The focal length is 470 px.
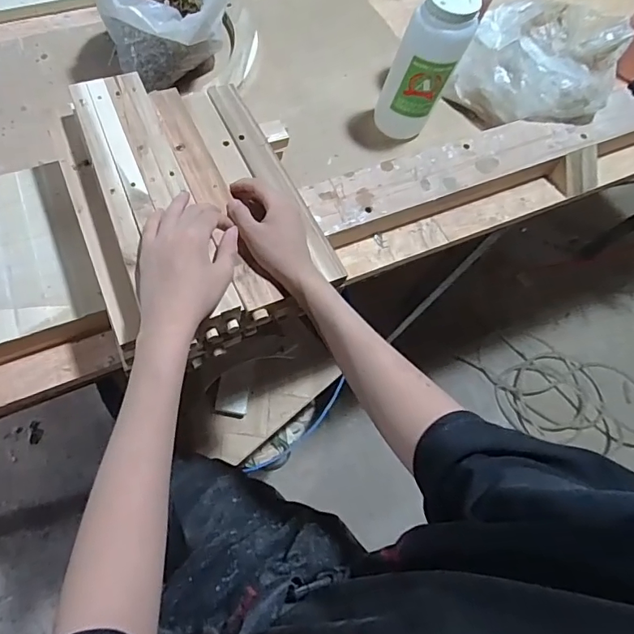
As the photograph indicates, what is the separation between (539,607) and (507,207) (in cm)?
61.7

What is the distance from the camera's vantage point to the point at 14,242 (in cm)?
50.3

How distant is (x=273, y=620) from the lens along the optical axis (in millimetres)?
398

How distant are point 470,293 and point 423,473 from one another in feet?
4.16

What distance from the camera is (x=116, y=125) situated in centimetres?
45.2

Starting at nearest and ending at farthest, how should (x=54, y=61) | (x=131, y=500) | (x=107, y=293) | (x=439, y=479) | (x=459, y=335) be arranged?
(x=131, y=500), (x=439, y=479), (x=107, y=293), (x=54, y=61), (x=459, y=335)

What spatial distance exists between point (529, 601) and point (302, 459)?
43.64 inches

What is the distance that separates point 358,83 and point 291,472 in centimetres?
96.5

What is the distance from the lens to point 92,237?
43.8cm

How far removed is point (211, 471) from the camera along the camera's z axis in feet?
2.17

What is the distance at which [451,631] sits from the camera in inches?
9.61

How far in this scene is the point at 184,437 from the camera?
0.84 metres

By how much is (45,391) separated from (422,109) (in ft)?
2.12

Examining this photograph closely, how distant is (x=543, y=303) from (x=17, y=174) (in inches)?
65.10

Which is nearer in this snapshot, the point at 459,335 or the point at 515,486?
the point at 515,486

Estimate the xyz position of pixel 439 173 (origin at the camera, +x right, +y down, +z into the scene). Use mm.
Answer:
(163, -208, 685)

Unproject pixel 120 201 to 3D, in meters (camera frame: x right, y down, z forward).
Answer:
(-0.193, -0.113, 0.416)

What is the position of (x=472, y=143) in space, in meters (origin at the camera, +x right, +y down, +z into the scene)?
(0.220, -0.261, 0.724)

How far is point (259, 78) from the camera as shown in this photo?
73.6cm

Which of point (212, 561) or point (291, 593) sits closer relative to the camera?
point (291, 593)

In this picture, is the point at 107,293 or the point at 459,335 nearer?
the point at 107,293

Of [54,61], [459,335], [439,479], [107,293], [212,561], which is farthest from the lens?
[459,335]

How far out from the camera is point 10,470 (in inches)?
45.27
